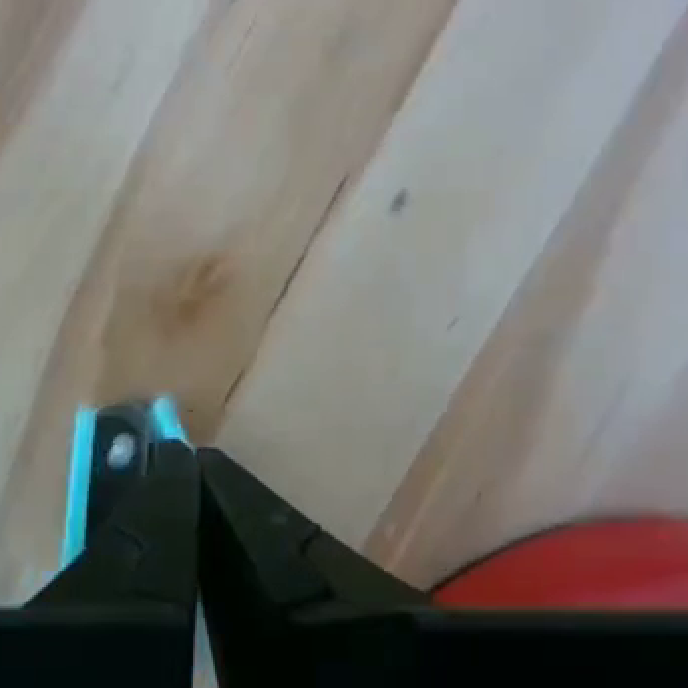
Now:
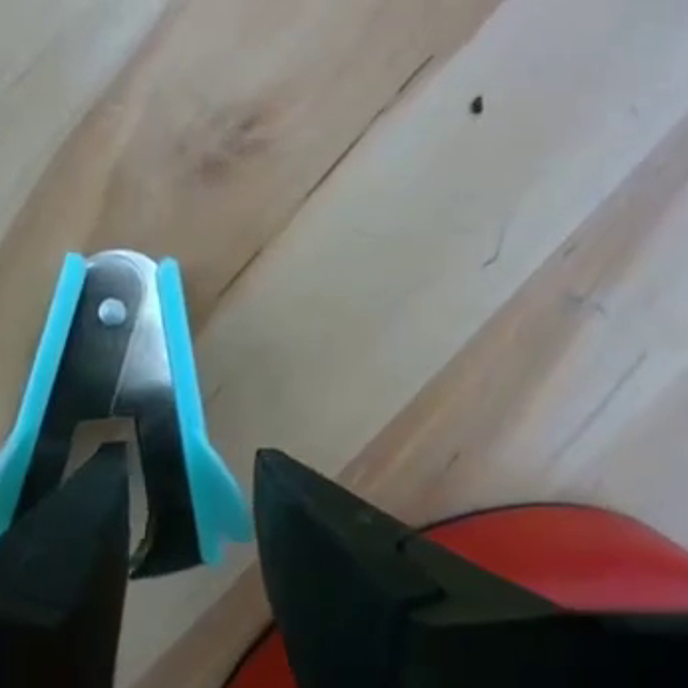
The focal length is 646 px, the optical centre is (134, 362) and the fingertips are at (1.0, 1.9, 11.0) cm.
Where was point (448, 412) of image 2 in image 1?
[460, 455]
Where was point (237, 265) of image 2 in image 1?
[229, 381]
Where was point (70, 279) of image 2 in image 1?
[88, 433]
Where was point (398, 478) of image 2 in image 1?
[429, 522]
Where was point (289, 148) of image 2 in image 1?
[248, 276]
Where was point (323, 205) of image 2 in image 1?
[290, 315]
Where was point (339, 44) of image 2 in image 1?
[266, 187]
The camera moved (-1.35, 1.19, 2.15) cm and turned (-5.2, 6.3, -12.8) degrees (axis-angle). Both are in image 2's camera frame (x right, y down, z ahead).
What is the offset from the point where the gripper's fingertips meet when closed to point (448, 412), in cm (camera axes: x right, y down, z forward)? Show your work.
Match in image 1: (460, 455)
Lens distortion: small
With the camera's turn undone = (460, 455) rotated by (5.2, -6.3, 12.8) degrees = (352, 451)
Parallax in x = 352 - 448 = -96 px
Pixels from centre = 352 - 134 = 218 px
Depth = (focal length * move right - pixels from centre * move ahead) / parallax = (646 * (-1.35) - 218 * 2.15) / (-96) = (-872.1 - 468.7) / (-96) = -1340.8 / (-96) = 14.0 cm
Right of the camera = (x - centre x) * depth / focal length = (448 - 134) * 14.0 / 646 = 6.8 cm
Down from the camera = (y - centre y) * depth / focal length = (412 - 362) * 14.0 / 646 = 1.1 cm
From the fingertips = (right, down, depth) - fingertips = (6.8, 1.1, 14.0) - (1.0, 1.9, 11.0) = (5.8, -0.8, 3.0) cm
Between the fingers? no
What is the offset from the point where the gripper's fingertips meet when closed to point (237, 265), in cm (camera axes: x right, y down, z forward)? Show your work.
Match in image 1: (229, 381)
Lens distortion: small
With the camera's turn undone = (229, 381) rotated by (5.2, -6.3, 12.8) degrees = (158, 335)
Parallax in x = 158 - 237 = -79 px
Pixels from centre = 158 - 134 = 24 px
Depth = (focal length * move right - pixels from centre * move ahead) / parallax = (646 * (-1.35) - 24 * 2.15) / (-79) = (-872.1 - 51.6) / (-79) = -923.7 / (-79) = 11.7 cm
Right of the camera = (x - centre x) * depth / focal length = (237 - 134) * 11.7 / 646 = 1.9 cm
Down from the camera = (y - centre y) * depth / focal length = (265 - 362) * 11.7 / 646 = -1.8 cm
From the fingertips = (right, down, depth) - fingertips = (1.9, -1.8, 11.7) - (1.0, 1.9, 11.0) = (0.9, -3.7, 0.7) cm
Between the fingers? no
